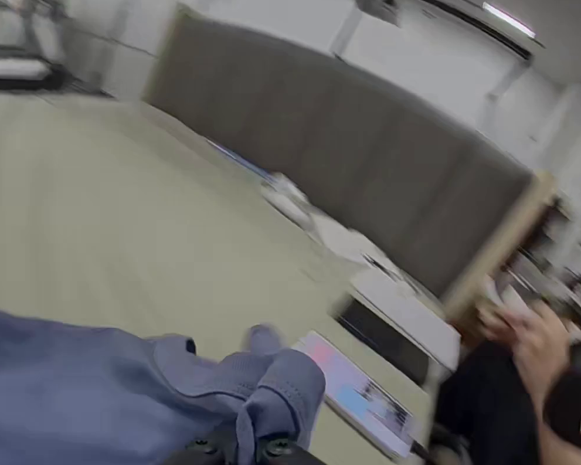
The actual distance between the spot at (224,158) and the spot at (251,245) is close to 39.1 centimetres.
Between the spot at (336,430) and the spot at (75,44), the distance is 412.7 centimetres.
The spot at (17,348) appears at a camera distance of 14.2 centimetres.
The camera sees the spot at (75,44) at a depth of 278.9 centimetres.
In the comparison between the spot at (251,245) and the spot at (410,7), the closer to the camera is the spot at (251,245).
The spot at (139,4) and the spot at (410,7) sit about 550.9 centimetres from each other.
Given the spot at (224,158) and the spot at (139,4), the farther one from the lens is the spot at (139,4).
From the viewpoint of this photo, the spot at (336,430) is 24.8 centimetres away.
